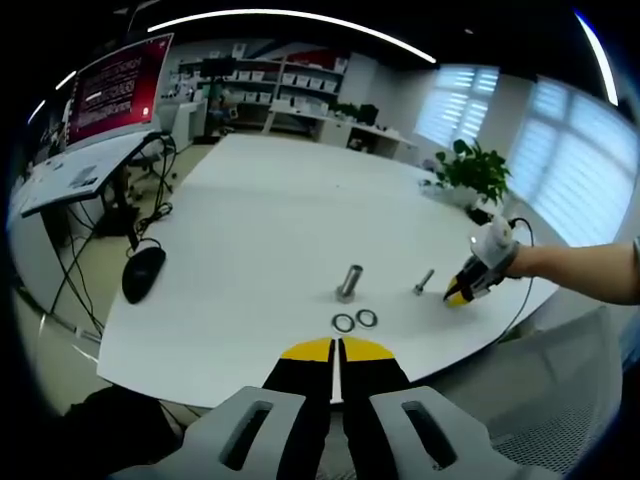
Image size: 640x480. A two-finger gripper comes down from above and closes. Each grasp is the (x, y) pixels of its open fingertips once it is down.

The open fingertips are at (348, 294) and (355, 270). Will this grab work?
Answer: Yes

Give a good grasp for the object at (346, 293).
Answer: [[335, 273], [366, 290]]

